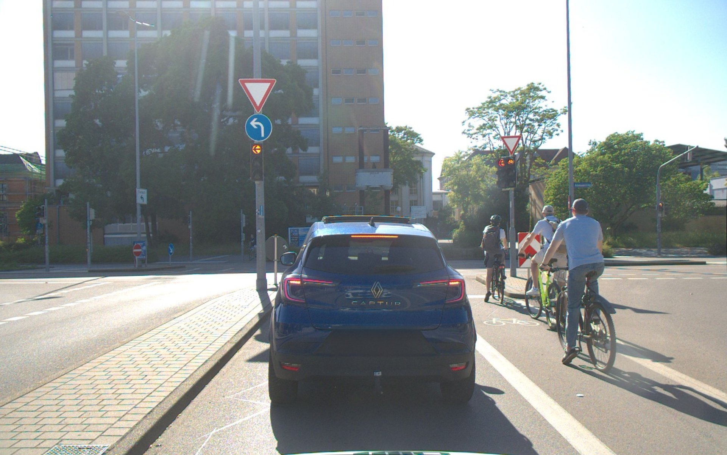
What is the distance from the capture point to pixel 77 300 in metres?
14.1

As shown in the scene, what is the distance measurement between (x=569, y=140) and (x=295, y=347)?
75.5 feet

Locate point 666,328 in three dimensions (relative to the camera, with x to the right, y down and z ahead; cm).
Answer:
(452, 152, 931)

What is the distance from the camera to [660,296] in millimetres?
13196

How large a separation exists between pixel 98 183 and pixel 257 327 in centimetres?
4166

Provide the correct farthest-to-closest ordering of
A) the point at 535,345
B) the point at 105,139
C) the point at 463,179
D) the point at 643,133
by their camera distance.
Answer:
the point at 463,179 > the point at 105,139 > the point at 643,133 > the point at 535,345

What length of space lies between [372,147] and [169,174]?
3566 centimetres

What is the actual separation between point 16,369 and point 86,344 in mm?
1389

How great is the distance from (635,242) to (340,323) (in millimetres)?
45154

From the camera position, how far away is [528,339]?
27.7 ft

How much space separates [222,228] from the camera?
56.6 m

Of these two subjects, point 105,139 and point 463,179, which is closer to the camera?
point 105,139

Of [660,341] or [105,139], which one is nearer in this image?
[660,341]

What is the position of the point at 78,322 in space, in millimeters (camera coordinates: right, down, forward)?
(-4975, 1602, 10435)

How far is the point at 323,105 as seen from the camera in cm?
7944

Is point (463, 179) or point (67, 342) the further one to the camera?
point (463, 179)

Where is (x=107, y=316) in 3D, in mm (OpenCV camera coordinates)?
(-4670, 1577, 10899)

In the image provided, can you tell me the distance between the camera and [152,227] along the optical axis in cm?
6620

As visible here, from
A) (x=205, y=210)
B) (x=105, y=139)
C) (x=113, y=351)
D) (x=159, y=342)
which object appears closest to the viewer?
(x=113, y=351)

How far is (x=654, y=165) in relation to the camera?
1632 inches

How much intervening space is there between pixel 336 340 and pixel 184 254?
48.9 metres

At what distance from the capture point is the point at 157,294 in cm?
1499

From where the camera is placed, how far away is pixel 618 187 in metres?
41.9
